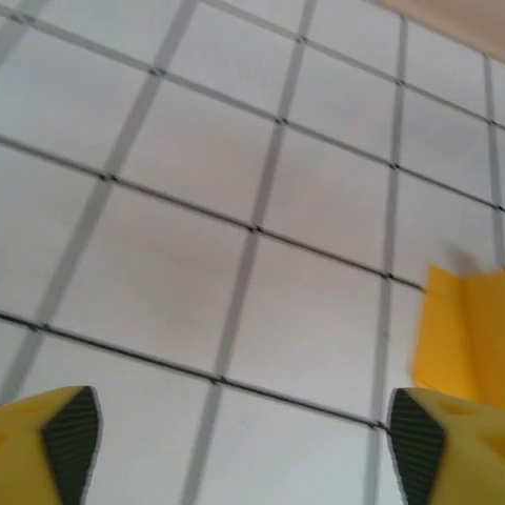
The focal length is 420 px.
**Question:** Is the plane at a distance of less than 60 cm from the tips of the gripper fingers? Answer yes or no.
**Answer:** Yes

